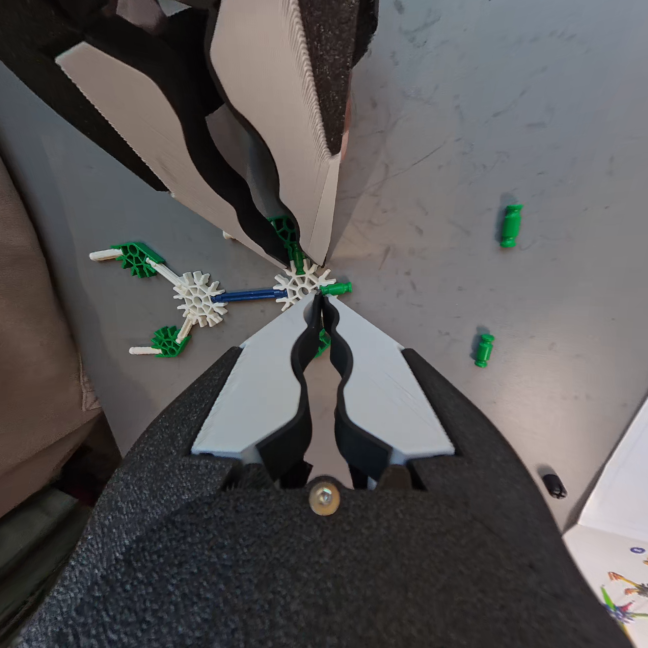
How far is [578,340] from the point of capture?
13.1 cm

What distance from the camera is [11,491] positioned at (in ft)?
0.732

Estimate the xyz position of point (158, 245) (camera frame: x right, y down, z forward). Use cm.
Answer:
(-10.9, -5.2, 18.0)

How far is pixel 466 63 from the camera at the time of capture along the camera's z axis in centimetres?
10.7

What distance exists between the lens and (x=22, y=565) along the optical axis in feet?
3.519

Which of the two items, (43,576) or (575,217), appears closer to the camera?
(575,217)

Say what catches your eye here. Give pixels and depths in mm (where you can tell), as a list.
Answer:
- printed sheet (617,525): 159 mm
- green stub (336,288)
- loose rods (511,225): 117 mm
- green connector (284,227): 146 mm

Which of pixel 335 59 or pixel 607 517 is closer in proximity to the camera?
pixel 335 59

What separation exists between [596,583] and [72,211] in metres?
0.436

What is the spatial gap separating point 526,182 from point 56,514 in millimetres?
1864

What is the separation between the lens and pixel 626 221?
4.36 inches

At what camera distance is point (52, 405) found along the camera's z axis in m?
0.233

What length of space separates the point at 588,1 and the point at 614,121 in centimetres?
4.0

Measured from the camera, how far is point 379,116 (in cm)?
12.1

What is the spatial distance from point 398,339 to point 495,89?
0.116 meters

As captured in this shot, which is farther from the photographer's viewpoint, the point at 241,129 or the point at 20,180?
the point at 20,180

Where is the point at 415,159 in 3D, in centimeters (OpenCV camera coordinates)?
(4.2, -7.5, 12.3)

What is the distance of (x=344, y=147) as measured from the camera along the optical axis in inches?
4.79
